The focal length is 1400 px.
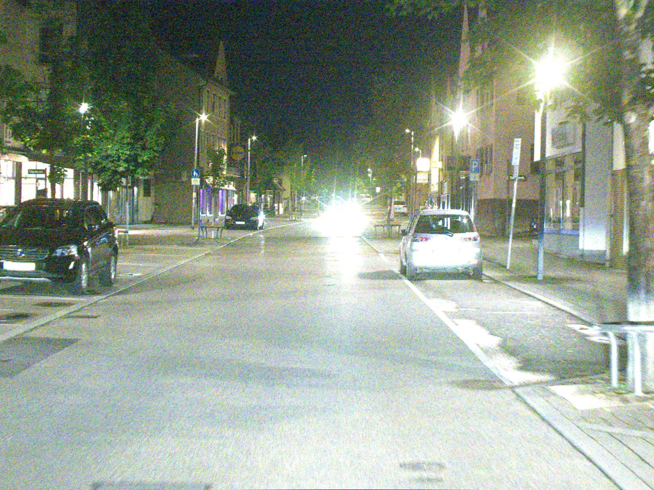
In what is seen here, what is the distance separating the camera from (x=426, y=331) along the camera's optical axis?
60.0 feet

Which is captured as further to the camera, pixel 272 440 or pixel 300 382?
pixel 300 382

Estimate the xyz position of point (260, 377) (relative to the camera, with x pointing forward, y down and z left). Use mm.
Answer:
(13386, 1263, 635)

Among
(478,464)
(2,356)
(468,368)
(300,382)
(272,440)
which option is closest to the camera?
(478,464)

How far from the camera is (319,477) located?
8.34 m

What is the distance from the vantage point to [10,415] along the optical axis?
10961 millimetres

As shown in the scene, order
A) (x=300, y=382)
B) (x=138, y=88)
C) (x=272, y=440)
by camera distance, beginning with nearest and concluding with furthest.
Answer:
(x=272, y=440)
(x=300, y=382)
(x=138, y=88)

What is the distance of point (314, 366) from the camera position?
47.2ft

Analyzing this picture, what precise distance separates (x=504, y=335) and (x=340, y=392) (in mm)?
5763

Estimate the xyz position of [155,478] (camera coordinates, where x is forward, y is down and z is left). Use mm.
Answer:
(8251, 1366, 1007)

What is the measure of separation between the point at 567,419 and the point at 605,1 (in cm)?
417

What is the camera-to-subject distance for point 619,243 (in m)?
34.8

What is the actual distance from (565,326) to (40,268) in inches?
373

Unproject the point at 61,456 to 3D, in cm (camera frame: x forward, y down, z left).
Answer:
(904, 135, 171)

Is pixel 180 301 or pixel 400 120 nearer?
pixel 180 301

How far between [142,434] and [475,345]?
720 cm

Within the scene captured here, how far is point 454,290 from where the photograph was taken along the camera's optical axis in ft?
86.1

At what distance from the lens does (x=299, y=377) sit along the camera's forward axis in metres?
13.5

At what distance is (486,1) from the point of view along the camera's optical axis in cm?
1530

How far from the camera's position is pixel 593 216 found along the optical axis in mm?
38706

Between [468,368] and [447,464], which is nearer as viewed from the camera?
[447,464]

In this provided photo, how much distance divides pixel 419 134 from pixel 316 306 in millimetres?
42859

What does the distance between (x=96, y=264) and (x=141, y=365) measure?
1061 cm
